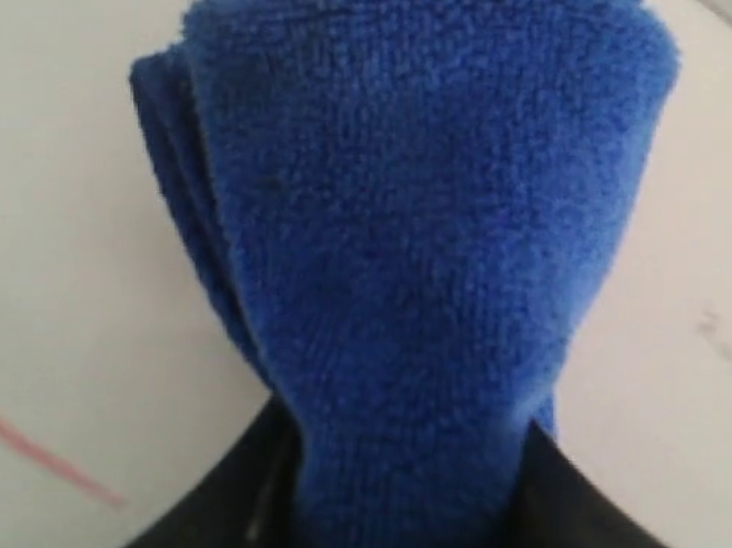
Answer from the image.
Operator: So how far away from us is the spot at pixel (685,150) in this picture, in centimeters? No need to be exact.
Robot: 16 centimeters.
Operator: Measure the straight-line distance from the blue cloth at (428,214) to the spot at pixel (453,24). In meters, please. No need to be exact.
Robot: 0.02 meters.
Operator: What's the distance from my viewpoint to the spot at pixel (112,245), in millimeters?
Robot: 138 millimeters.
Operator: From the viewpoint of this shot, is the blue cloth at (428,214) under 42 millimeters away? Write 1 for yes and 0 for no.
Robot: 0
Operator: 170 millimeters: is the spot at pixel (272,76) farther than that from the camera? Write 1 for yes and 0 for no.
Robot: 0
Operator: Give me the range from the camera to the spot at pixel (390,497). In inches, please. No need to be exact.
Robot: 3 inches.
